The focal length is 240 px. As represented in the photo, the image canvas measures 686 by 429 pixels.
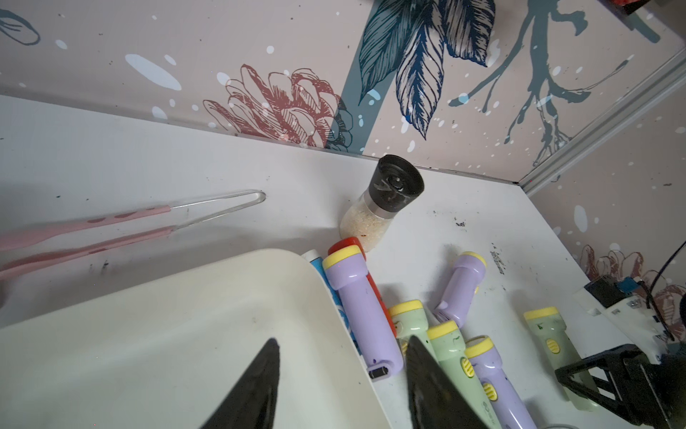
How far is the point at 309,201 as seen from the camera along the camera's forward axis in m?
0.375

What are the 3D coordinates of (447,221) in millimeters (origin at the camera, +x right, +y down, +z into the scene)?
(212, 21, 480)

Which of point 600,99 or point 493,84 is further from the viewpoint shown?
point 600,99

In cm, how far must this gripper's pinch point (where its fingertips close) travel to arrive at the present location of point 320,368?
18.1

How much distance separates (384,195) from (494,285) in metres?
0.299

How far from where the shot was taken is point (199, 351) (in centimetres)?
21.9

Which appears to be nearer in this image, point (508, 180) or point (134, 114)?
point (134, 114)

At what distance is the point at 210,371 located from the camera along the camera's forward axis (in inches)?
8.44

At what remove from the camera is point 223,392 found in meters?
0.209

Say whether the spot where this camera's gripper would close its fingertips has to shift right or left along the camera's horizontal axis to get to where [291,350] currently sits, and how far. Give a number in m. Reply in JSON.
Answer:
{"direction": "left", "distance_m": 0.051}

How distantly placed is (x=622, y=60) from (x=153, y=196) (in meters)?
0.858

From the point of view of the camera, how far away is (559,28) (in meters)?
0.416

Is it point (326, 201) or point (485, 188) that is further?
point (485, 188)

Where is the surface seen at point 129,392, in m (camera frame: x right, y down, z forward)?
(-0.166, 0.134, 0.188)

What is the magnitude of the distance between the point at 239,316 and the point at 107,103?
0.364 metres

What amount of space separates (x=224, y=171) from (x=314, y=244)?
162mm

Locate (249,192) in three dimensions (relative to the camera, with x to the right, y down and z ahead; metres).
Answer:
(-0.130, -0.023, 0.340)

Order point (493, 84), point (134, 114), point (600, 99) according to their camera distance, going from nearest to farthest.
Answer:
point (134, 114) < point (493, 84) < point (600, 99)

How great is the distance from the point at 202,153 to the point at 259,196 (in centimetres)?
10.5

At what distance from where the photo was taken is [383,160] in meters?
0.287

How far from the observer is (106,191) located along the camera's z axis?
10.66 inches

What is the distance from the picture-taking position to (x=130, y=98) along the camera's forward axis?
357 millimetres

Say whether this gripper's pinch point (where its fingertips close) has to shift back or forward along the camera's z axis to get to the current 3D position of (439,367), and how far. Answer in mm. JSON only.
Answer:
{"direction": "back", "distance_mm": 19}

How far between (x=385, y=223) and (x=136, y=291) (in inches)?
9.93

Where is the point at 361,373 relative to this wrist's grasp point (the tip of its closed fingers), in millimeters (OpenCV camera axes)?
(16, 76, 103)

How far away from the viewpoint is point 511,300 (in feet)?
1.376

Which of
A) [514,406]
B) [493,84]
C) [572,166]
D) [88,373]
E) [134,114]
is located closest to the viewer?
[88,373]
